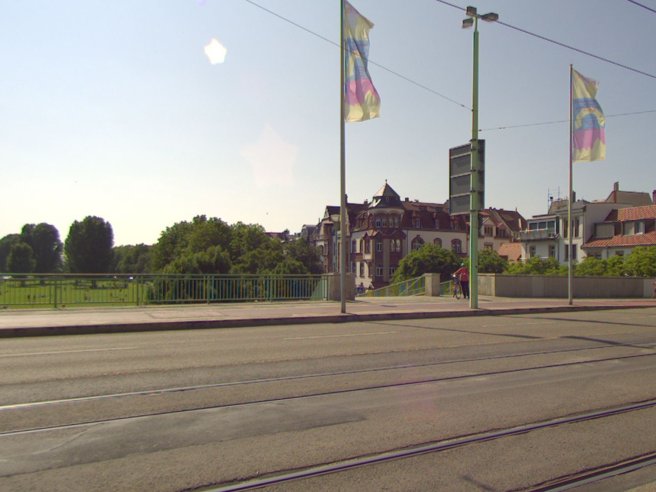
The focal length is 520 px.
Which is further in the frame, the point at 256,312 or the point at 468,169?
the point at 468,169

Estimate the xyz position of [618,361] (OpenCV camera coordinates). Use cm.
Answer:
(439, 169, 758)

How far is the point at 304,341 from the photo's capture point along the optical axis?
33.6ft

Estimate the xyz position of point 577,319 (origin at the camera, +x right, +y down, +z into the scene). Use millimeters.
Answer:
(7373, 2079, 14902)

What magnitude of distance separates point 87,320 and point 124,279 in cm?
556

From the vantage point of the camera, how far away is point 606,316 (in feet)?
52.0

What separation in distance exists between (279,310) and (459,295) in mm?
10559

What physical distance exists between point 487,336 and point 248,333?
210 inches

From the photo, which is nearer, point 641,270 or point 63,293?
point 63,293

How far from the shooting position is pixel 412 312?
680 inches

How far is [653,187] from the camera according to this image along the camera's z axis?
248 feet

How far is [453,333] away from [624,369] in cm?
476

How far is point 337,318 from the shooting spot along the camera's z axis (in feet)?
51.2

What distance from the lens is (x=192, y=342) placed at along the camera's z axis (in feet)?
33.7

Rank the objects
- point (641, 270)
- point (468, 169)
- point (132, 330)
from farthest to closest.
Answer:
point (641, 270)
point (468, 169)
point (132, 330)

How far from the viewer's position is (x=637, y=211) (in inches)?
2124

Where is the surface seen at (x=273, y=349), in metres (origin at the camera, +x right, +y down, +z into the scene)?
(-0.96, 1.77, 9.26)

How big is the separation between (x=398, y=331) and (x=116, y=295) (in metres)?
10.7

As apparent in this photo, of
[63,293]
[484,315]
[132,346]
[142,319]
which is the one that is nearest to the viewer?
[132,346]

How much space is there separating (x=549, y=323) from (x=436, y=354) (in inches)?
267

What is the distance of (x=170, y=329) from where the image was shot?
12818mm

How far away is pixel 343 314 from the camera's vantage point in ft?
52.7

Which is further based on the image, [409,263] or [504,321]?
[409,263]
